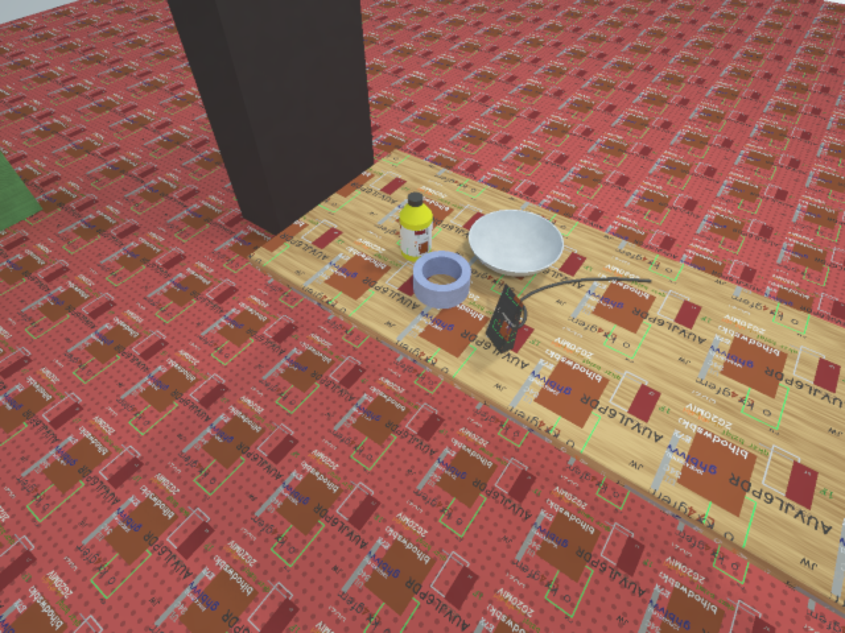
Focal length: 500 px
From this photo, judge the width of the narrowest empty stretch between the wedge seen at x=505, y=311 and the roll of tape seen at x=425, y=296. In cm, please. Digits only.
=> 8.2
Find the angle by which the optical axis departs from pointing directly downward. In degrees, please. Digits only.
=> 40
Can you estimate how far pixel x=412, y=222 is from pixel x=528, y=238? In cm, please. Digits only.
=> 26.5
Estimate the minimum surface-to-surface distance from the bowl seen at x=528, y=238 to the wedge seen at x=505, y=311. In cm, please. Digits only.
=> 10.0
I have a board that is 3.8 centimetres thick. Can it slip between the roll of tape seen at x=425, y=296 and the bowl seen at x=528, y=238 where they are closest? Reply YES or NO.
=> NO
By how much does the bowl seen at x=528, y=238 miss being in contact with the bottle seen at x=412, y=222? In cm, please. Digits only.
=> 7.4
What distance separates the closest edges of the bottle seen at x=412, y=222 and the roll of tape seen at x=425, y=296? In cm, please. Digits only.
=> 3.0
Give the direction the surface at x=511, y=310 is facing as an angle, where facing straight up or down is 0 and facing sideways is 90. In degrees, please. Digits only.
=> 78
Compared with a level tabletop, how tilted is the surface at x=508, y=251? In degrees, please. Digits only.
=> 0
